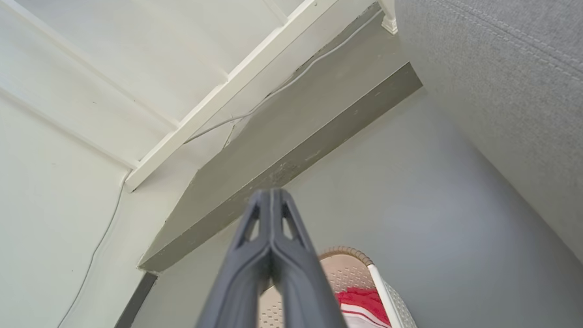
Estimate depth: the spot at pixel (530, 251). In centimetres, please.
42.4 cm
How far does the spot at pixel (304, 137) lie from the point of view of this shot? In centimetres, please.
75.9 cm
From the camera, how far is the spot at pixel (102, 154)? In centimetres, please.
86.3 cm
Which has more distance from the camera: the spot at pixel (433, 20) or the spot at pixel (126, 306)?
the spot at pixel (126, 306)
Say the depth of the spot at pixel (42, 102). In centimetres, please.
75.5 cm
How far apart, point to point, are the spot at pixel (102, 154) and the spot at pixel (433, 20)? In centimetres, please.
87.1 cm
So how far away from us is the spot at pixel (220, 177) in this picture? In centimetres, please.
92.7 cm
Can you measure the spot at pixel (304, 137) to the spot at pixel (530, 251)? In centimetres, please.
46.4 cm
